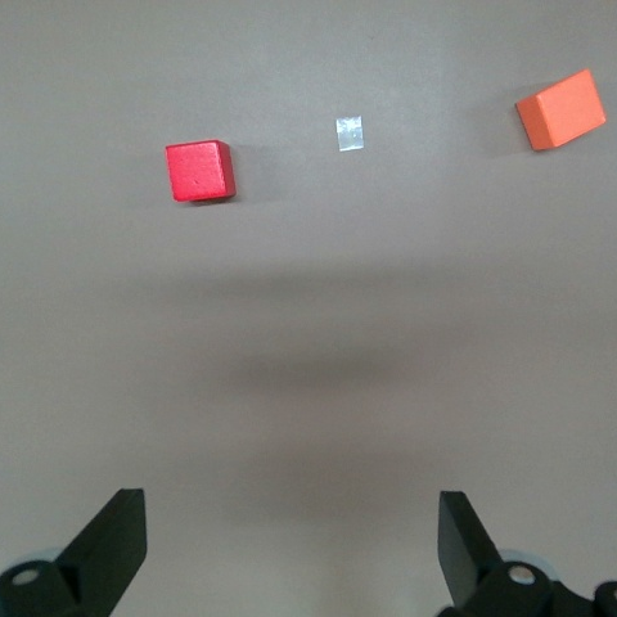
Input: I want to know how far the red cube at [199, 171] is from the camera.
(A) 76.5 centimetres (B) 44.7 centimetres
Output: (B) 44.7 centimetres
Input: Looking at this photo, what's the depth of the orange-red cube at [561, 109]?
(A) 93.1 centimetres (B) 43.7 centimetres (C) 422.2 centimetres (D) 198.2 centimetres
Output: (B) 43.7 centimetres
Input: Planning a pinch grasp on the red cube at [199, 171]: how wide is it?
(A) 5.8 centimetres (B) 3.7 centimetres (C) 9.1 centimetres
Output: (A) 5.8 centimetres
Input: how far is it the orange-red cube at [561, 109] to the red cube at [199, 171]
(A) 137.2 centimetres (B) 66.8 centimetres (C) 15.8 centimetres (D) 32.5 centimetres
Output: (D) 32.5 centimetres
